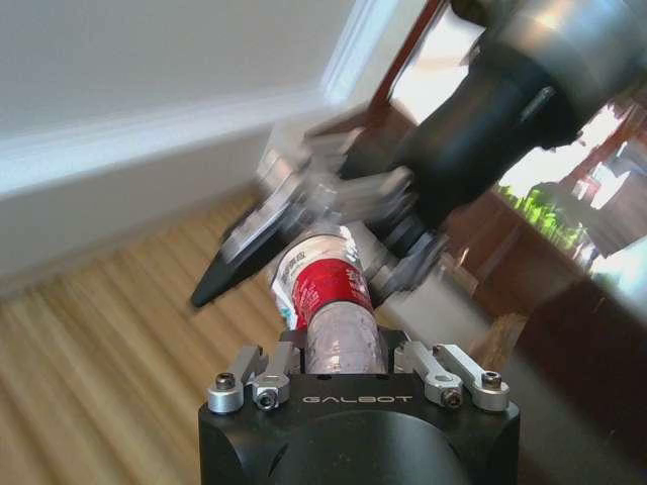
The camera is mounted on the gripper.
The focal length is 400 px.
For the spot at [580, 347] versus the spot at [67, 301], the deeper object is the spot at [67, 301].
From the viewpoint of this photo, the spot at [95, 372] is 1.9m away.
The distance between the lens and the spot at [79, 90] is 1.6m.
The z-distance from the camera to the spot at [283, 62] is 2.5m.
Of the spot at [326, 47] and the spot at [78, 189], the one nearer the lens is the spot at [78, 189].
